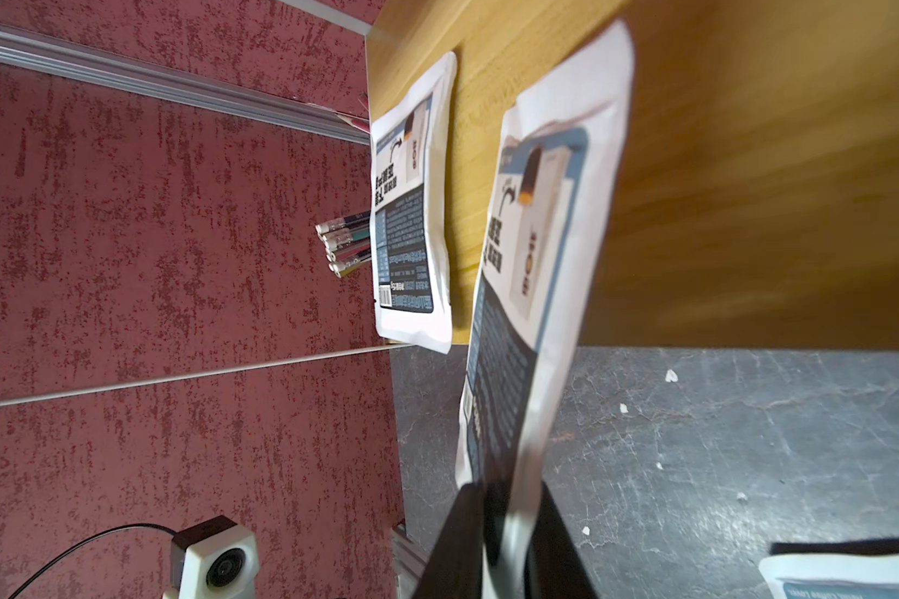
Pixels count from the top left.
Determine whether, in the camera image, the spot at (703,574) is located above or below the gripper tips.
below
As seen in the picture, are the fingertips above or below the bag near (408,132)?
below
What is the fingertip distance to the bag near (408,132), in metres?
0.164
